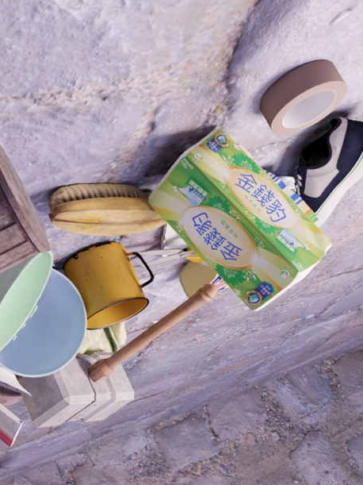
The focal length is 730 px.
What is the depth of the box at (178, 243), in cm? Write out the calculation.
Edge pixels: (161, 242), (295, 180)
Physical size ≈ 21.8 cm
Size in pixels = √((295 − 161)² + (242 − 180)²) = 148 px
Depth = focal length × physical size ÷ size in pixels = 730 × 21.8 ÷ 148 = 107.5 cm
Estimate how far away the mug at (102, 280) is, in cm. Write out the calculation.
Edge pixels: (95, 244), (128, 319)
Physical size ≈ 11.6 cm
Size in pixels = √((128 − 95)² + (319 − 244)²) = 82 px
Depth = focal length × physical size ÷ size in pixels = 730 × 11.6 ÷ 82 = 103.3 cm
